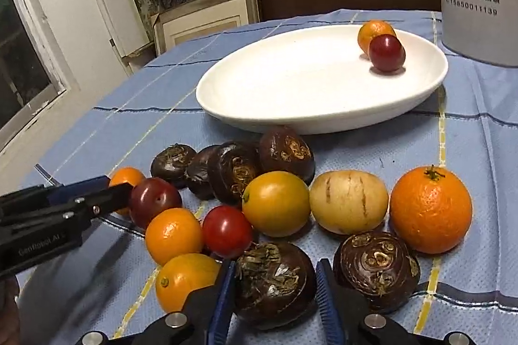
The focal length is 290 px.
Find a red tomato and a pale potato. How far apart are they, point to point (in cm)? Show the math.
Red tomato: at (227, 230), depth ≈ 15.0 cm
Pale potato: at (348, 200), depth ≈ 13.0 cm
Difference across the image ≈ 6.2 cm
Depth difference = 15.0 − 13.0 = 2.0 cm
Distance = √(difference across the image² + depth difference²) = √(6.2² + 2.0²) = 6.5 cm
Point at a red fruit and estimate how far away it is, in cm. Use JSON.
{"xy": [386, 52], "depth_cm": 24.0}
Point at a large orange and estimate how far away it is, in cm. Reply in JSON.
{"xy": [430, 202], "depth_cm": 11.8}
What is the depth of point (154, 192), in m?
0.174
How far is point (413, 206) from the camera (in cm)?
12.2
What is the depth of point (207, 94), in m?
0.267
